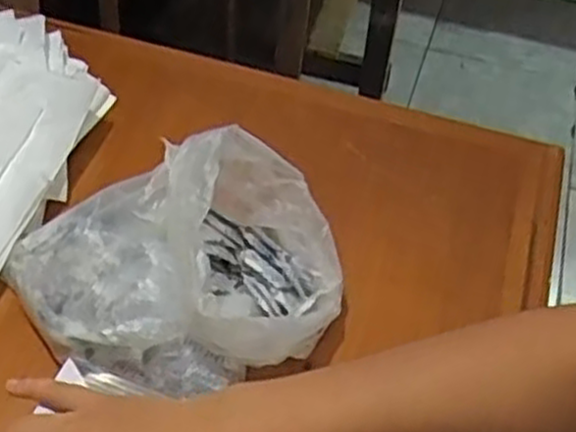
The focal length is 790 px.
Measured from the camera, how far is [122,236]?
1.747 ft

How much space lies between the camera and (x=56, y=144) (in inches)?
25.62

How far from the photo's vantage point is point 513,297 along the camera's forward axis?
0.66m

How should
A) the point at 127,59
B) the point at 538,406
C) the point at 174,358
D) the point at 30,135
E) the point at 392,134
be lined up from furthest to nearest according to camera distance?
the point at 127,59 > the point at 392,134 > the point at 30,135 > the point at 174,358 > the point at 538,406

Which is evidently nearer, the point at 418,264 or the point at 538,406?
the point at 538,406

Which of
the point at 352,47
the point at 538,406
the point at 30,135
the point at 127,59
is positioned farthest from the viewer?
the point at 352,47

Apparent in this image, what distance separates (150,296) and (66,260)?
0.07m

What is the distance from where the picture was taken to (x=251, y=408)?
38.3 cm

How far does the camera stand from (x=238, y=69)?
79.9cm

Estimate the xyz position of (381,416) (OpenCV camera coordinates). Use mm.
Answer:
(43, 93, 367)

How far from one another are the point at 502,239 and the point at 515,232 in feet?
0.04

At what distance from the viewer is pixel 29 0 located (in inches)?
38.25

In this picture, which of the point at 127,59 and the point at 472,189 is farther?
the point at 127,59

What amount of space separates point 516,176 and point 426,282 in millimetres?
138

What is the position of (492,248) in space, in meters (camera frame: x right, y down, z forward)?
(0.174, 0.028, 0.680)

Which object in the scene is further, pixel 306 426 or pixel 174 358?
pixel 174 358

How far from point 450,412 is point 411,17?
1752 millimetres

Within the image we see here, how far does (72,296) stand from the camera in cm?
52.2

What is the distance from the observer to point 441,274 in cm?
66.3

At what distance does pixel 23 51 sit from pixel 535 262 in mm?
495

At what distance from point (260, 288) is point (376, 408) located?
21.5 centimetres

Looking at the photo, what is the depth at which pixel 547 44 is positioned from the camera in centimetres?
204.9

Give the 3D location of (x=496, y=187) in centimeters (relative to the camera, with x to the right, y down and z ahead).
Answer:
(18.3, -2.5, 70.2)
